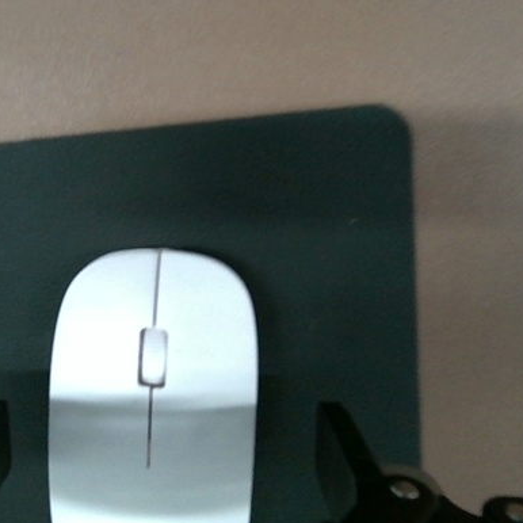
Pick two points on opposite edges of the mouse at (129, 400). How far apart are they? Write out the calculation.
Physical size: about 5.8 cm
Edge pixels: (49, 400), (256, 400)
Apparent size = 256 - 49 = 207 px
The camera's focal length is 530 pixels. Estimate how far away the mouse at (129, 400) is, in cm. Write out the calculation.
Distance from the camera = focal length * physical size / apparent size = 530 * 5.8 / 207 = 14.9 cm
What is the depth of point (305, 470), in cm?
16.8
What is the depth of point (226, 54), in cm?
14.8
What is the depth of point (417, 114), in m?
0.149
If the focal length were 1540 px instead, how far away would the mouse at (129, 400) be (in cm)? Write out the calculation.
Distance from the camera = focal length * physical size / apparent size = 1540 * 5.8 / 207 = 43.1 cm
